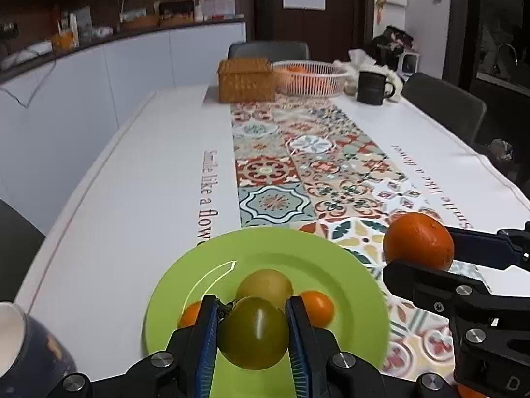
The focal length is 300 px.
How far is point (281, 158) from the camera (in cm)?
50.9
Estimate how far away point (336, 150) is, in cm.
53.4
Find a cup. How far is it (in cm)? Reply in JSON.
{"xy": [13, 355], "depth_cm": 14.7}
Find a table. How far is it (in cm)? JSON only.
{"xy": [140, 170], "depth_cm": 50.5}
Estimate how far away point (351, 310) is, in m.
0.26
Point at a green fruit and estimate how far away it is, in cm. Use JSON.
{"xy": [254, 331], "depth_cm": 10.3}
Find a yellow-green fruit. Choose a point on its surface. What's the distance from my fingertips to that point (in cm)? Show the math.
Where the fingertips would meet: at (251, 306), depth ≈ 13.1 cm
Yellow-green fruit: at (265, 284), depth ≈ 24.0 cm
Forward = object depth − fingertip depth = 24.0 − 13.1 = 10.9 cm
Right of the fingertips ≈ 1.2 cm
Down from the fingertips ≈ 1.0 cm
Straight-line distance = √(forward² + right² + down²) = √(10.9² + 1.2² + 1.0²) = 11.0 cm
